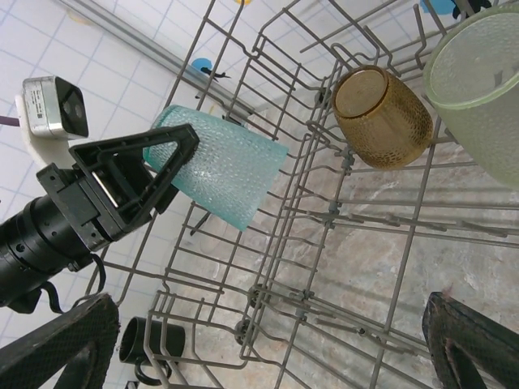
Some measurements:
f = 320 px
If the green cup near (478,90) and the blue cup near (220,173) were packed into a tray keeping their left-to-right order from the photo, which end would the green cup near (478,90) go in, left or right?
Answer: Right.
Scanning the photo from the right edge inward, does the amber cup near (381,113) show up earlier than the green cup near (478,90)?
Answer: No.
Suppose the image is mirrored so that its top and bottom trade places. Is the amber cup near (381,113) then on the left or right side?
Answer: Right.
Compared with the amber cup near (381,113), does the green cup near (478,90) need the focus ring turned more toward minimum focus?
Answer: Yes.
